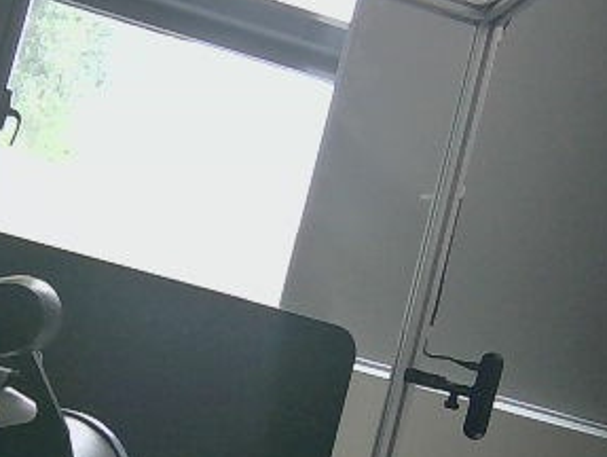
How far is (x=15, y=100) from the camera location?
106.05 inches

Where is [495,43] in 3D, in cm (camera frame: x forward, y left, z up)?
(150.8, -27.5, 26.6)

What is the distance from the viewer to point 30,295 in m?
0.292

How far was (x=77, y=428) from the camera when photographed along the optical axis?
0.431 metres

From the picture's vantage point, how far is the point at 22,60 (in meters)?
2.708

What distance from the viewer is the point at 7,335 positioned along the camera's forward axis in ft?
0.963

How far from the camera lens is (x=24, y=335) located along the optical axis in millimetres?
294

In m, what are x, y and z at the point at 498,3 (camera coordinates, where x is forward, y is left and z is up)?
(1.478, -0.271, 0.316)

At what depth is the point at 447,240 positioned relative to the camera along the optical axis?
4.676 feet

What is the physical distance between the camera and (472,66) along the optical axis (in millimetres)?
1499

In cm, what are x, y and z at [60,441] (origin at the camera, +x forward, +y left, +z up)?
(32.6, 8.3, -7.3)

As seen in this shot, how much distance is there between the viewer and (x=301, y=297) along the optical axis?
260.4 centimetres
